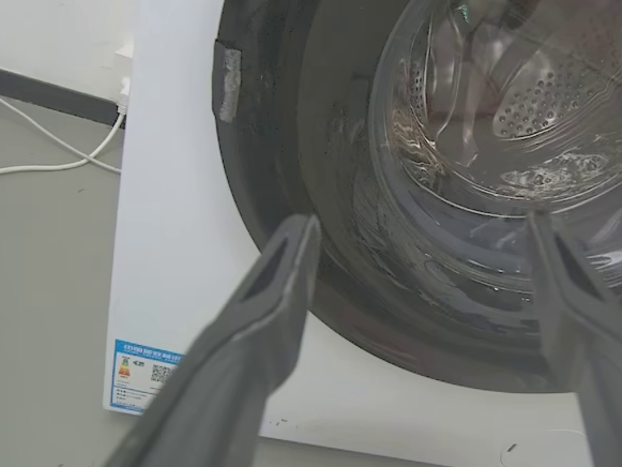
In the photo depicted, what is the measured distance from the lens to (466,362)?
0.462m

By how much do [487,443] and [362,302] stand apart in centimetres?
29.9

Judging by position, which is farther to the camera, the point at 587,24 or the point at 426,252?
the point at 426,252

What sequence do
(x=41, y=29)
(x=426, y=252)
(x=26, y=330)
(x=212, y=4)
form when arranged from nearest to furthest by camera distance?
(x=212, y=4), (x=426, y=252), (x=26, y=330), (x=41, y=29)

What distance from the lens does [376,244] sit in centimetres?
42.0

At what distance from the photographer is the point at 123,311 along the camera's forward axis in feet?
1.734

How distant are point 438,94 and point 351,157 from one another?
0.090 metres

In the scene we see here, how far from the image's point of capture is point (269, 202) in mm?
392

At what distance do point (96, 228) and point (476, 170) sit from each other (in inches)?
25.72

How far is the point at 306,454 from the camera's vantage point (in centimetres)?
64.5

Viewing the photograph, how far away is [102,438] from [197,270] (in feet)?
0.890

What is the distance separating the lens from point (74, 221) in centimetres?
90.1

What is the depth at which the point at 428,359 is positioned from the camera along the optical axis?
1.534 feet

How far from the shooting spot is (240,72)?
333 mm

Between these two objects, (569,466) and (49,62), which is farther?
(49,62)

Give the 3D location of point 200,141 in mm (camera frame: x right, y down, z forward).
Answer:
(-78, -68, 406)

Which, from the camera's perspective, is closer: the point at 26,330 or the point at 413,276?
the point at 413,276

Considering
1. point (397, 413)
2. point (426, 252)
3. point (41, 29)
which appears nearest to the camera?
point (426, 252)

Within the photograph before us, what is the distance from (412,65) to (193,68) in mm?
151

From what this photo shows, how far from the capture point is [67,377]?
27.18 inches

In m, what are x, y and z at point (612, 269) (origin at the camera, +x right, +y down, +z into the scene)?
(0.262, 0.033, 0.422)

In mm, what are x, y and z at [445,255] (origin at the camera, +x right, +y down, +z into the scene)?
(112, 19, 433)

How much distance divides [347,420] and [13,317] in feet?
1.433
